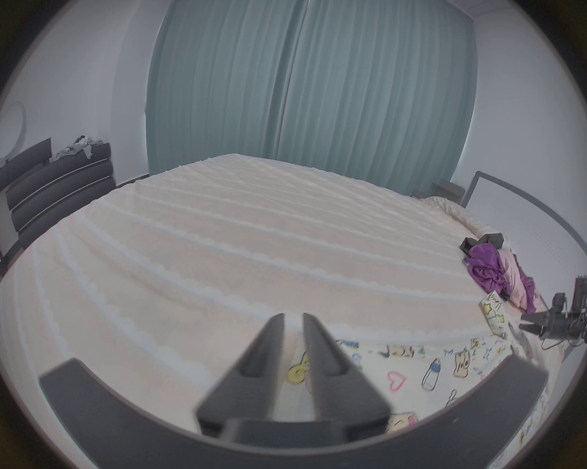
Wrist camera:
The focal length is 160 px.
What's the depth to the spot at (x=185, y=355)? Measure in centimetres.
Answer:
Approx. 9.7 cm
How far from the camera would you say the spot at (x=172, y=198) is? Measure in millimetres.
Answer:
Approx. 318 mm
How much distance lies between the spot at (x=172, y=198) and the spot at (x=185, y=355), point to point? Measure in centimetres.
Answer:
Approx. 35.0 cm
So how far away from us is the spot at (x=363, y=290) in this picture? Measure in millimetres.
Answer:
Approx. 199 mm
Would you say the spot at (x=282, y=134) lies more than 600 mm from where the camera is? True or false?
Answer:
True
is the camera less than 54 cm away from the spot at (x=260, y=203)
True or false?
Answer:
True
